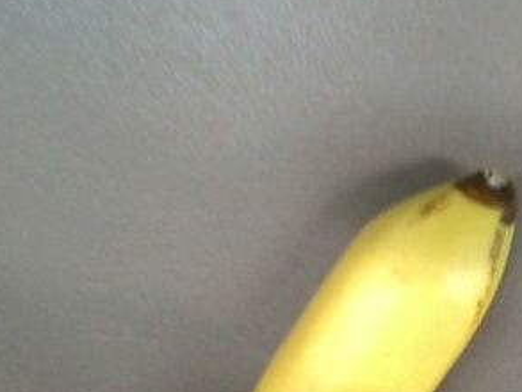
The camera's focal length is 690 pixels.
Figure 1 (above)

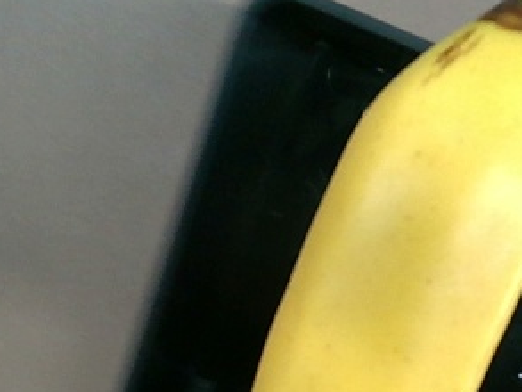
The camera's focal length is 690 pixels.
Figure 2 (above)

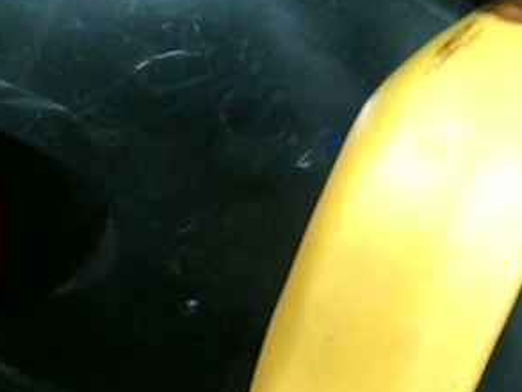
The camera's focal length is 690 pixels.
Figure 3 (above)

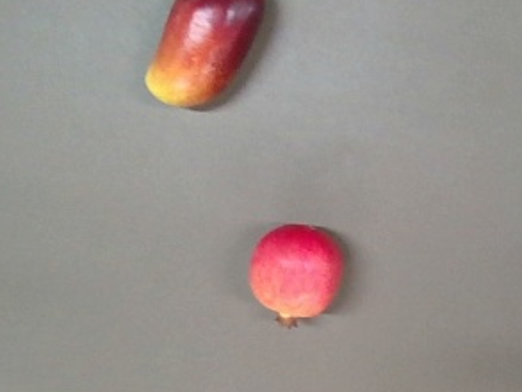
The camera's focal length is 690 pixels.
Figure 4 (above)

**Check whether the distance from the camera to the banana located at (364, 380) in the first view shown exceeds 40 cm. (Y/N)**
N.

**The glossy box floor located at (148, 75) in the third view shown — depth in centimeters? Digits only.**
19.2

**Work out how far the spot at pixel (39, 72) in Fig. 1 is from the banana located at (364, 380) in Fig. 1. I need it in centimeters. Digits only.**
11.7

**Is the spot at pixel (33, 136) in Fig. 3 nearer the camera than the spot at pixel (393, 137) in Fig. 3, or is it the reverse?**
spot at pixel (393, 137) in Fig. 3

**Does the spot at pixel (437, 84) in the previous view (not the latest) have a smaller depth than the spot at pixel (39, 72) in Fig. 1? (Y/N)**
Y.

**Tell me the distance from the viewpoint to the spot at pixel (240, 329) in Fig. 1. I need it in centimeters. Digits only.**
19.4

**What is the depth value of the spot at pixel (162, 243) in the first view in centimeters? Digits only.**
19.5

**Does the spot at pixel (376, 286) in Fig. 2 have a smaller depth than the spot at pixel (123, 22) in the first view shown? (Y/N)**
Y.

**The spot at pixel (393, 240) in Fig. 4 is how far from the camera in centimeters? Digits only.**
59.5

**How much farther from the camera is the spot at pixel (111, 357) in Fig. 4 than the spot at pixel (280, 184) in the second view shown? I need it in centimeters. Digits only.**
35.7

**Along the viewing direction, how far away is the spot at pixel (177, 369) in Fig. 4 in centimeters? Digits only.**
66.1

